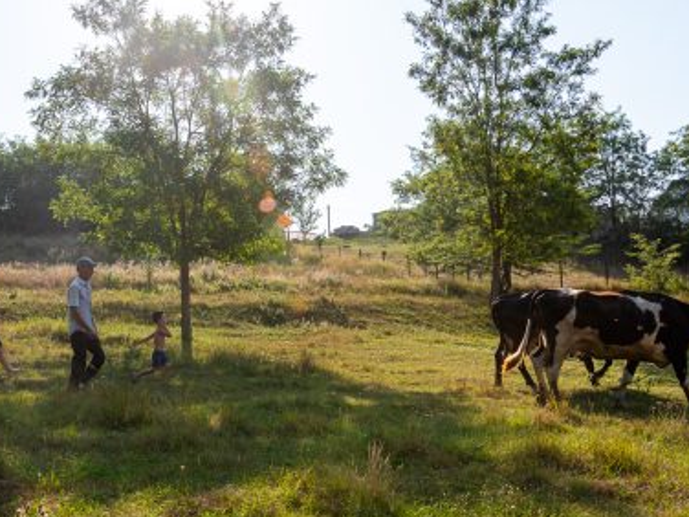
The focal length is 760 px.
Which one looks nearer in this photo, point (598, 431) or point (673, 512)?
point (673, 512)

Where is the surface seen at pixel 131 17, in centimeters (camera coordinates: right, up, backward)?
(-518, 577, -1865)

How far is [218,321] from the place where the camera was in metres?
24.4

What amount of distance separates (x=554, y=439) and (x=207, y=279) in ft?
86.3

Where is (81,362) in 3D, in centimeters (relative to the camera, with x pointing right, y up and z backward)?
(-401, -158, -1121)

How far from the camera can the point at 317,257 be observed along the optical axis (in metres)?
50.8

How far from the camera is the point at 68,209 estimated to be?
19.5m

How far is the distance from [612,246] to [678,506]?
62.7 meters

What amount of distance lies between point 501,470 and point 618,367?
448 inches

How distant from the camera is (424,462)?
25.9ft

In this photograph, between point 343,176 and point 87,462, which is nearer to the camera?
point 87,462

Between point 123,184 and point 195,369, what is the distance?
665 cm

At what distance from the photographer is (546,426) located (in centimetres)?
968

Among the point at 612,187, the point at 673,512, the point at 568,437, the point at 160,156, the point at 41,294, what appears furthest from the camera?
the point at 612,187

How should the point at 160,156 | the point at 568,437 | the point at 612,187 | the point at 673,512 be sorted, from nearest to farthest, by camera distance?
the point at 673,512, the point at 568,437, the point at 160,156, the point at 612,187

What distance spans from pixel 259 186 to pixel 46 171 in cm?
4398

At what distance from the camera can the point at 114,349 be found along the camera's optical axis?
1772 centimetres

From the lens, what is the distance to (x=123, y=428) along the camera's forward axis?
8.91m

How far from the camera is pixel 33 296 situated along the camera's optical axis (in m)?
27.1

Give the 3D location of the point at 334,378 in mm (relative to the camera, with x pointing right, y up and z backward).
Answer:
(-203, -2351, -14628)

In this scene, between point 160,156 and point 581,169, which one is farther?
point 581,169

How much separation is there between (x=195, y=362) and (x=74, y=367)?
478 centimetres

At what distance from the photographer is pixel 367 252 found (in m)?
63.2
